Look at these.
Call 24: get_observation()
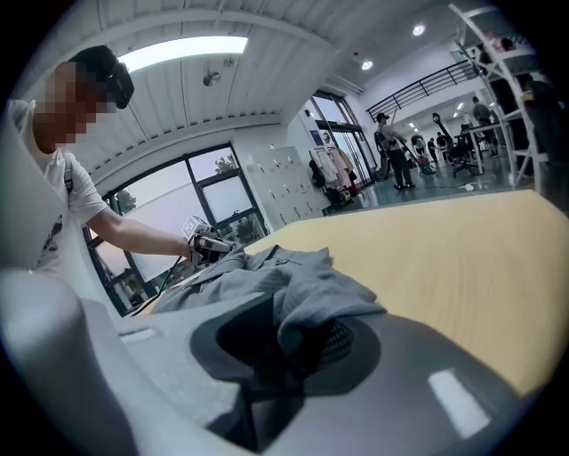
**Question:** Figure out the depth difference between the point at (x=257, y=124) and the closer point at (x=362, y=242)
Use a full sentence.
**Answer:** Subtracting the depth of the point at (x=362, y=242) from that of the point at (x=257, y=124) gives 7.1 ft.

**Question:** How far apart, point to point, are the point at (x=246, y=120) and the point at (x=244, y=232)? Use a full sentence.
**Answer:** The distance of the point at (x=246, y=120) from the point at (x=244, y=232) is about 7.5 ft.

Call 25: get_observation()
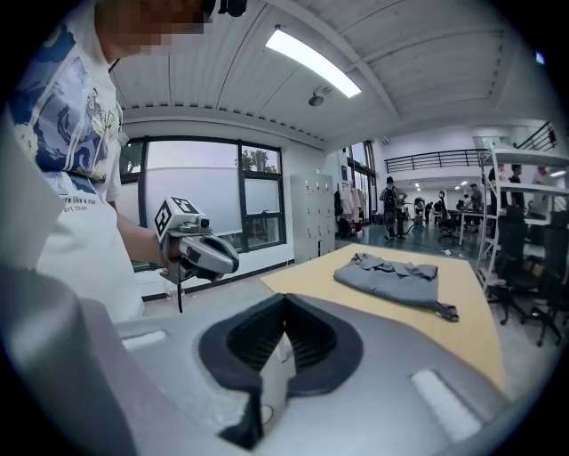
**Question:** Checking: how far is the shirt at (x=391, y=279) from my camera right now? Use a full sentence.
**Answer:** In this image, the depth of the shirt at (x=391, y=279) is roughly 1.7 ft.

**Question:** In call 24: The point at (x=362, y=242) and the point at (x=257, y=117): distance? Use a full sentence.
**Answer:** The vector from the point at (x=362, y=242) to the point at (x=257, y=117) has a length of 10.7 ft.

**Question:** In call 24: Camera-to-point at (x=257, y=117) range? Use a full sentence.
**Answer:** The range from the camera to the point at (x=257, y=117) is 7.6 ft.

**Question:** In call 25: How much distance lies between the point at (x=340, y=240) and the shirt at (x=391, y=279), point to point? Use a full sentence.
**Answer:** Between the point at (x=340, y=240) and the shirt at (x=391, y=279), the distance is 9.9 ft.

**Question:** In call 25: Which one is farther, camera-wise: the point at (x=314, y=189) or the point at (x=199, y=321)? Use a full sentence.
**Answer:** Of the point at (x=314, y=189) and the point at (x=199, y=321), the one with the larger depth is the point at (x=314, y=189).

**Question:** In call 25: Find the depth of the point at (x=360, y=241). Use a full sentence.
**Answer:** The distance from the camera to the point at (x=360, y=241) is 10.4 ft.

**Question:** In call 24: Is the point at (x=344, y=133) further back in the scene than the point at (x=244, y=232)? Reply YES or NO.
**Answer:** YES

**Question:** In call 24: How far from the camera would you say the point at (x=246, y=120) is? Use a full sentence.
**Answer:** The camera is separated from the point at (x=246, y=120) by 7.3 ft.

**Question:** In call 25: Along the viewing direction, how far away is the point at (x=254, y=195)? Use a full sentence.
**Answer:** The z-distance from the camera to the point at (x=254, y=195) is 8.6 ft.

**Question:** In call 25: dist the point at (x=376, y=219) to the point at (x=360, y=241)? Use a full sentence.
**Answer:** The actual distance between the point at (x=376, y=219) and the point at (x=360, y=241) is close to 11.0 ft.

